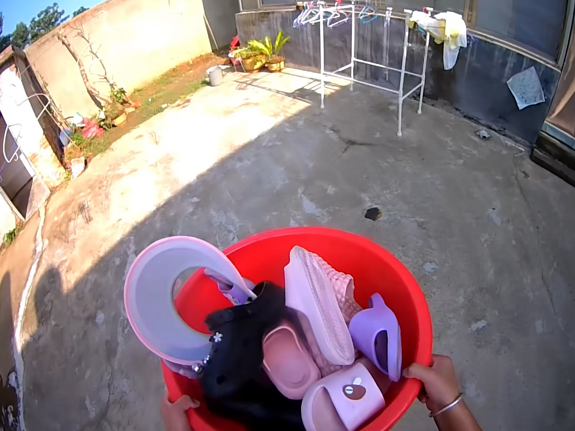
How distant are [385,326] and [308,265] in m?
0.187

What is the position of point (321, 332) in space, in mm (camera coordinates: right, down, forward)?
(49, 181, 393)

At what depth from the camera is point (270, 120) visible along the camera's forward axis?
10.886ft

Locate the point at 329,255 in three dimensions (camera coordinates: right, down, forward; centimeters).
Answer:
(9.7, 9.5, 63.5)

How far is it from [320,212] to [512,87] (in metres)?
2.877

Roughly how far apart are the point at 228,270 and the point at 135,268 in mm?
167

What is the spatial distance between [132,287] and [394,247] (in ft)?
5.658

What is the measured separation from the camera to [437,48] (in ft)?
7.668

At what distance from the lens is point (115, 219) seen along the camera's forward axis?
255.2 cm

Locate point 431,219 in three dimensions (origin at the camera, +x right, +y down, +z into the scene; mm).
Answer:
(1087, 29, 1880)

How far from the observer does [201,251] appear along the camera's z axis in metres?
0.447

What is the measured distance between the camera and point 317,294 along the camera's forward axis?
460mm

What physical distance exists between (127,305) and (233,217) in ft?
6.025

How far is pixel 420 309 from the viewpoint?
42.2cm

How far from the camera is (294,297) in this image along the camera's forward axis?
18.08 inches

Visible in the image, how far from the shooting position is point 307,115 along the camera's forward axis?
10.677ft

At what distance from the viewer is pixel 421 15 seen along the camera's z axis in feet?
5.513
